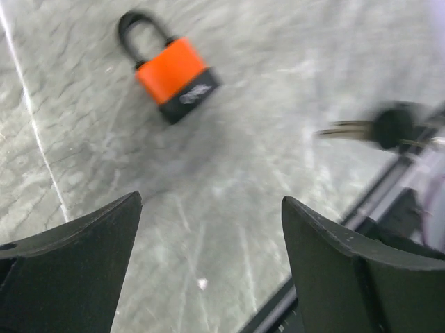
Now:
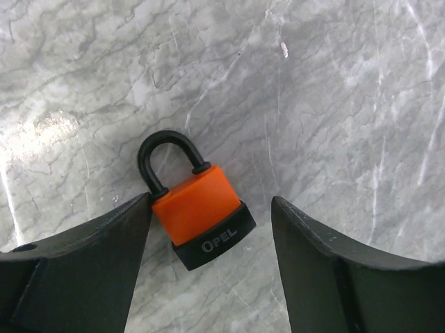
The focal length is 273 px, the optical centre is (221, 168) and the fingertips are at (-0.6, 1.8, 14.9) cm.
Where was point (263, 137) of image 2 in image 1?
[222, 26]
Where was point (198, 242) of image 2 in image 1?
[176, 97]
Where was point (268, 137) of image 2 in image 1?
[226, 26]
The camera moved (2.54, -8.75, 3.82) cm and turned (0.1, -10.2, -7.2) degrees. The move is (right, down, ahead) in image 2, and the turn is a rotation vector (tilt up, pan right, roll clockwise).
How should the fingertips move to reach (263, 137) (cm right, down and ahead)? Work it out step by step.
Match in image 1: (222, 26)
Lens distortion: small
Corrected for the turn = (222, 26) rotated by (-0.1, 10.2, 7.2) degrees = (289, 28)
Parallax in y = 28 − 137 = -109 px
Pixels from centre = 28 − 168 = -140 px
Depth = (focal length × move down − pixels from centre × move ahead) ÷ parallax = (273 × (-8.75) − (-140) × 3.82) ÷ (-109) = (-2388.75 − (-534.8)) ÷ (-109) = -1853.95 ÷ (-109) = 17.0 cm
Right of the camera = (x − centre x) × depth ÷ focal length = (263 − 221) × 17.0 ÷ 273 = 2.6 cm
Down from the camera = (y − centre y) × depth ÷ focal length = (137 − 168) × 17.0 ÷ 273 = -1.9 cm
From the fingertips = (right, down, depth) − fingertips = (2.6, -1.9, 17.0) − (-0.6, 1.8, 14.9) = (3.2, -3.7, 2.1) cm
Would closing now pinch that exact spot? no
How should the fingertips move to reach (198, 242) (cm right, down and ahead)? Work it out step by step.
Match in image 1: (176, 97)
Lens distortion: small
Corrected for the turn = (176, 97) rotated by (-0.1, 10.2, 7.2) degrees = (234, 96)
Parallax in y = 96 − 242 = -146 px
Pixels from centre = 96 − 168 = -72 px
Depth = (focal length × move down − pixels from centre × move ahead) ÷ parallax = (273 × (-8.75) − (-72) × 3.82) ÷ (-146) = (-2388.75 − (-275.04)) ÷ (-146) = -2113.71 ÷ (-146) = 14.5 cm
Right of the camera = (x − centre x) × depth ÷ focal length = (198 − 221) × 14.5 ÷ 273 = -1.2 cm
Down from the camera = (y − centre y) × depth ÷ focal length = (242 − 168) × 14.5 ÷ 273 = 3.9 cm
From the fingertips = (right, down, depth) − fingertips = (-1.2, 3.9, 14.5) − (-0.6, 1.8, 14.9) = (-0.6, 2.1, -0.4) cm
Would closing now pinch that exact spot? maybe
